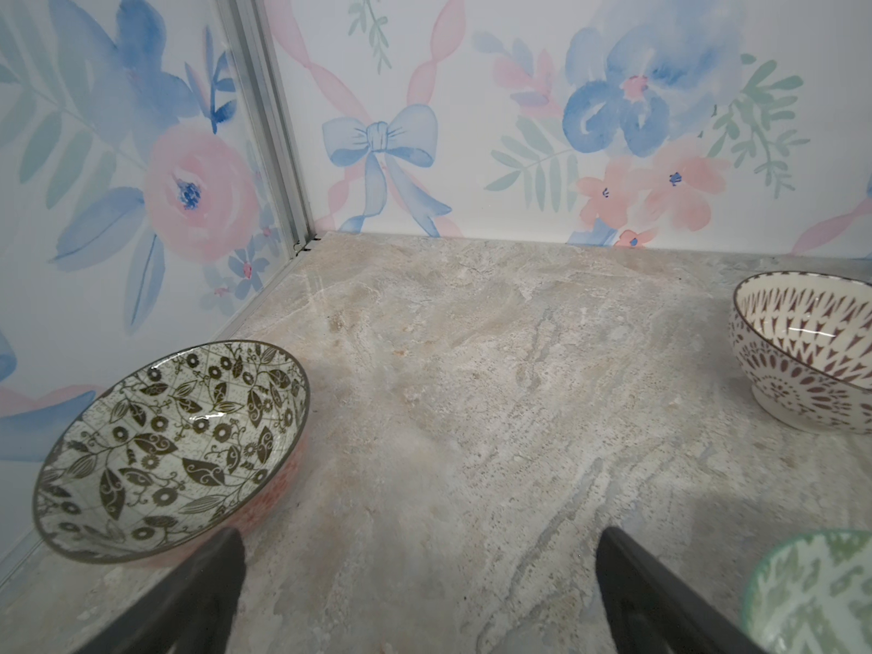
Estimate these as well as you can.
### how much further does the gripper need to advance to be level with the leaf-print bowl located at (175, 448)
Roughly is fine. Use a full sentence.
The remaining forward travel before the fingers are even with the leaf-print bowl located at (175, 448) is 10cm.

### Please estimate the fingertips' distance from the brown lattice bowl located at (844, 350). Roughly is fine. Use a full sentence.
The Euclidean distance from the gripper fingertips to the brown lattice bowl located at (844, 350) is 31cm.

### left or right for the leaf-print bowl located at (175, 448)
Use a full sentence.
The side of the gripper that the leaf-print bowl located at (175, 448) is on is the left.

